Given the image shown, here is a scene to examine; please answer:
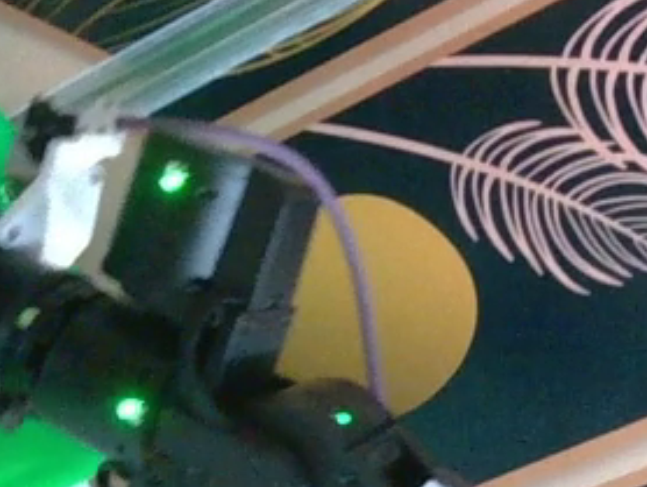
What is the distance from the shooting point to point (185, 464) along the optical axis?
31.4cm

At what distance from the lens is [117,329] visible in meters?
0.351

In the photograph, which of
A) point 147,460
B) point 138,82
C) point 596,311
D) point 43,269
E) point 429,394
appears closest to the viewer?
point 147,460

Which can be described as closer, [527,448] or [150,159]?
[150,159]

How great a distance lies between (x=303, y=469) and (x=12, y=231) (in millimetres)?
168

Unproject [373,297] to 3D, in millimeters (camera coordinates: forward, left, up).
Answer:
(720, -40, -41)

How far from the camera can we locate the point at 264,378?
14.25 inches

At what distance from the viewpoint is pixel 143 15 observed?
739 millimetres

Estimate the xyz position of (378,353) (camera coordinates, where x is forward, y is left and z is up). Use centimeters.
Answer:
(71.1, -4.3, -8.3)

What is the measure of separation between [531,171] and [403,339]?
161 mm

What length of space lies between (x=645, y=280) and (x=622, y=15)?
198 millimetres

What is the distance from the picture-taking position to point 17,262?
38.2cm

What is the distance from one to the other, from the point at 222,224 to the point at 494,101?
0.410 meters

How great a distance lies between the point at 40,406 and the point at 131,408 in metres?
0.043

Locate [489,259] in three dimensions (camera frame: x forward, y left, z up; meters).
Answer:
(0.686, -0.126, -0.012)

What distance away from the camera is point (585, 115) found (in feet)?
2.180

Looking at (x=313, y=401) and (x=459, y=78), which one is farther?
(x=459, y=78)

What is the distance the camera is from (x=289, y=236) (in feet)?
1.120

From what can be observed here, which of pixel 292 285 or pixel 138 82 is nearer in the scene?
pixel 292 285

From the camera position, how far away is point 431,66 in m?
0.715

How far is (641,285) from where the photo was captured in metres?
0.640

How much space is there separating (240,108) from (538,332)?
30.9cm

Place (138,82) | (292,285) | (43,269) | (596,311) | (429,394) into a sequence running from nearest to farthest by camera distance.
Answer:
(292,285) → (43,269) → (596,311) → (429,394) → (138,82)
